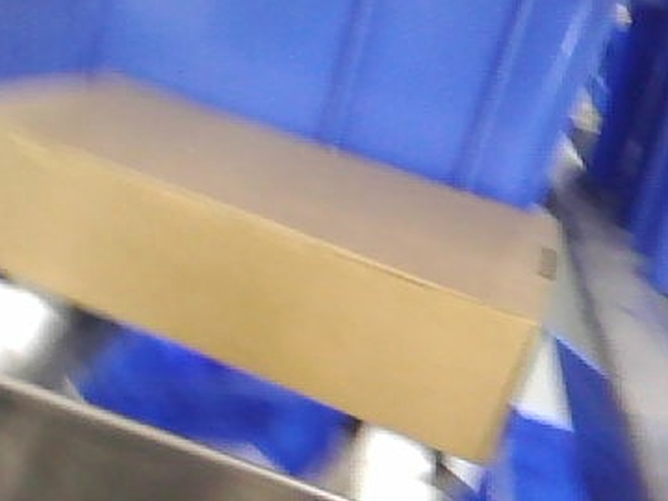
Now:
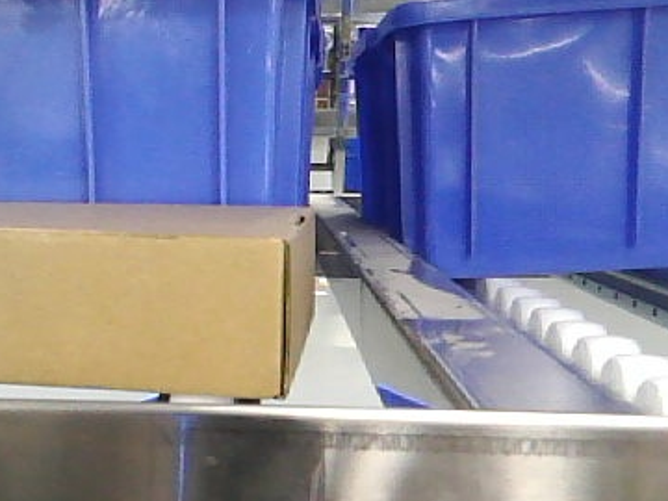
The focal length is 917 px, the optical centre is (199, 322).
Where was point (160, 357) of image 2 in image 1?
[373, 389]
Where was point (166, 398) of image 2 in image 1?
[365, 422]
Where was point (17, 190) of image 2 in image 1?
[259, 106]
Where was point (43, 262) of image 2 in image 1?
[287, 267]
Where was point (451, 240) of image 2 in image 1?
out of view
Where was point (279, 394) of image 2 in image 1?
[479, 461]
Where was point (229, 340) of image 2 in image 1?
[447, 398]
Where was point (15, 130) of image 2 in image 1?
[274, 46]
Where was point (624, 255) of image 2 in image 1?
out of view
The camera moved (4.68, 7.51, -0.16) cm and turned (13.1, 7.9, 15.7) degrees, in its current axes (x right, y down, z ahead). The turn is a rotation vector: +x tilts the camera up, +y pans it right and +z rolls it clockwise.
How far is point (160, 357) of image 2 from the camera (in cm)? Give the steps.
Match in image 1: (373, 389)
Lens distortion: small
Corrected for the turn = (373, 389) rotated by (-13.1, -7.9, -15.7) degrees = (291, 567)
Disparity in y = 567 - 357 = 210 px
Pixels from centre = 567 - 322 = 245 px
Depth = (focal length · move down - pixels from centre · move ahead) / disparity = (917 · 7.51 - 245 · (-0.16)) / 210 = (6886.67 - (-39.2)) / 210 = 6925.87 / 210 = 33.0 cm
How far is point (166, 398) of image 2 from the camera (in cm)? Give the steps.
Match in image 1: (365, 422)
Lens distortion: small
Corrected for the turn = (365, 422) rotated by (-13.1, -7.9, -15.7) degrees = (293, 603)
Disparity in y = 603 - 398 = 205 px
Pixels from centre = 603 - 322 = 281 px
Depth = (focal length · move down - pixels from centre · move ahead) / disparity = (917 · 7.51 - 281 · (-0.16)) / 205 = (6886.67 - (-44.96)) / 205 = 6931.63 / 205 = 33.8 cm
